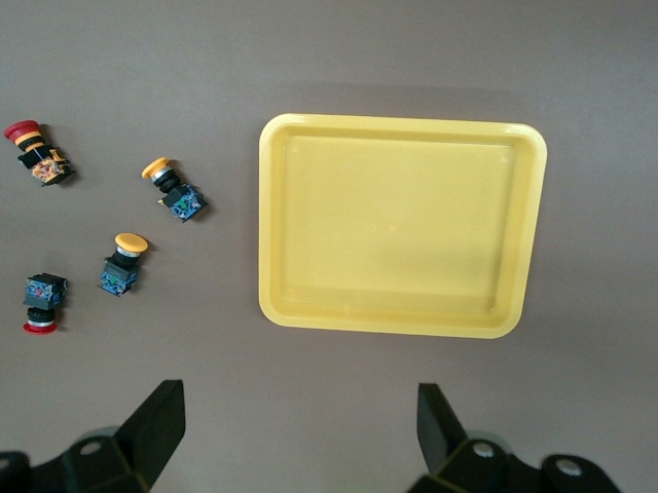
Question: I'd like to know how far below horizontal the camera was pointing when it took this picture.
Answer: Around 77°.

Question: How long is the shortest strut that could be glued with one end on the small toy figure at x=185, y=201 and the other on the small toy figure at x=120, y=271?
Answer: Around 0.065m.

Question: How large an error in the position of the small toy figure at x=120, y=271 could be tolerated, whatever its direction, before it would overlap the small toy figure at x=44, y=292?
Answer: Around 0.064m.

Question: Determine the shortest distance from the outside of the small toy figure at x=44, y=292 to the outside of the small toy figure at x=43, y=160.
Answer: Around 0.124m.

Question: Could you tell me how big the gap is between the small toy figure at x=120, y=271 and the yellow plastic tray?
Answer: Around 0.153m.

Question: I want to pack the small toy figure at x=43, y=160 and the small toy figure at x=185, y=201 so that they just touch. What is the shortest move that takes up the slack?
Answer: Around 0.095m.

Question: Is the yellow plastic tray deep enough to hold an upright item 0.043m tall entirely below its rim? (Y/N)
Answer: N.

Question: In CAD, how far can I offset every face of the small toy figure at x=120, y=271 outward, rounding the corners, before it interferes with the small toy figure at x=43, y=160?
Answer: Around 0.092m.

